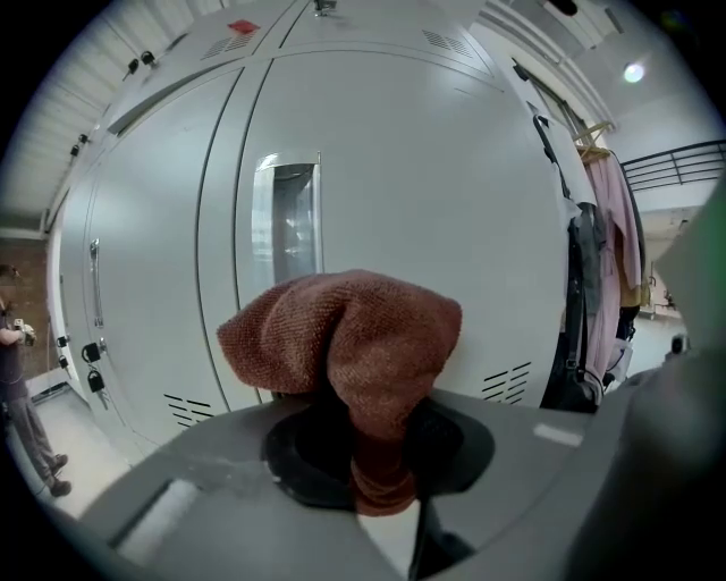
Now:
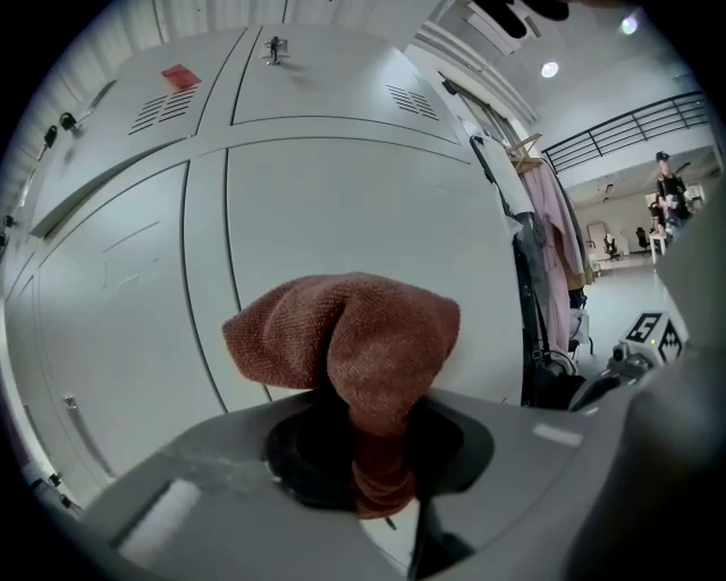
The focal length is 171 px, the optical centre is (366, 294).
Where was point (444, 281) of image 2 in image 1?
[453, 148]
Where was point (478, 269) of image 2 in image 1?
[503, 162]
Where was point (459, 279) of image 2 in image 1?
[476, 157]
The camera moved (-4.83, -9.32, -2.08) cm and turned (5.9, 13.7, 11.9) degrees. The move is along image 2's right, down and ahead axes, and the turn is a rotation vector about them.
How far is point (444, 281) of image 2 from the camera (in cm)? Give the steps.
Match in image 1: (453, 148)
Lens distortion: too large to triangulate
Depth ≈ 13.5 cm
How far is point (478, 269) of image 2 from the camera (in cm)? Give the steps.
Match in image 1: (503, 162)
Lens distortion: too large to triangulate
Depth ≈ 15.3 cm
